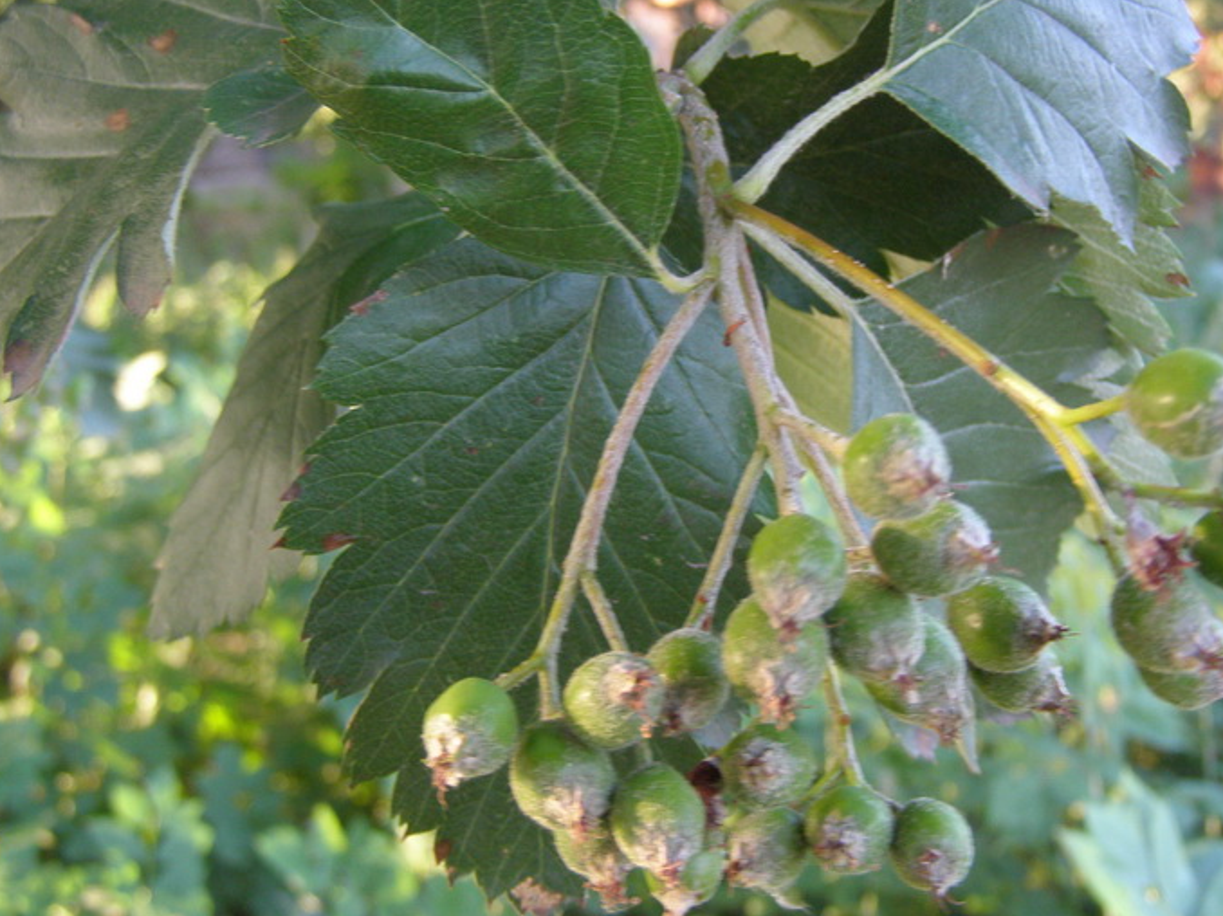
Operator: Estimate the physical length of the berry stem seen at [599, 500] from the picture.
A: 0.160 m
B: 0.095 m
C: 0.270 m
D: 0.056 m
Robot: D
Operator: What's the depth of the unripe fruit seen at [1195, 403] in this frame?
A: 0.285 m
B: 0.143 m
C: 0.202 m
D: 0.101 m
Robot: C
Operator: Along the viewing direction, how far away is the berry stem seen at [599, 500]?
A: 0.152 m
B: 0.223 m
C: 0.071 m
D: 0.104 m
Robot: B
